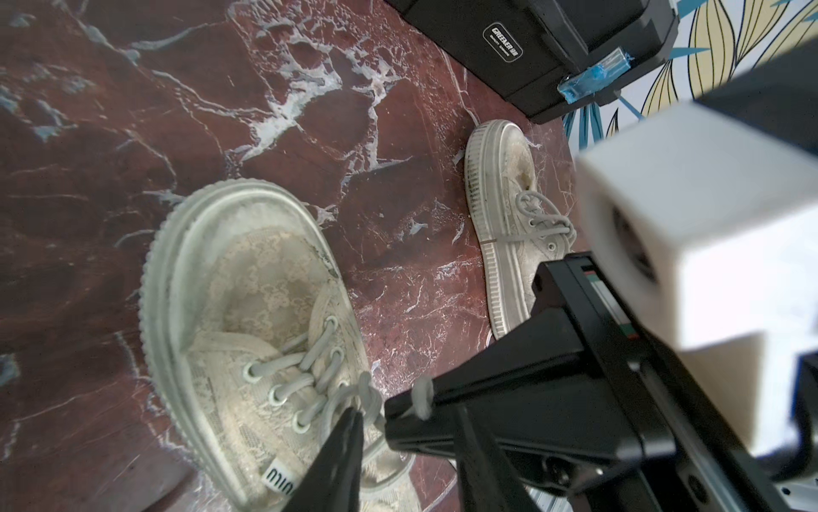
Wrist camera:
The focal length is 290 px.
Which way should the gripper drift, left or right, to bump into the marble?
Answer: left
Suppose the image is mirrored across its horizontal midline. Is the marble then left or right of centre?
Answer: left
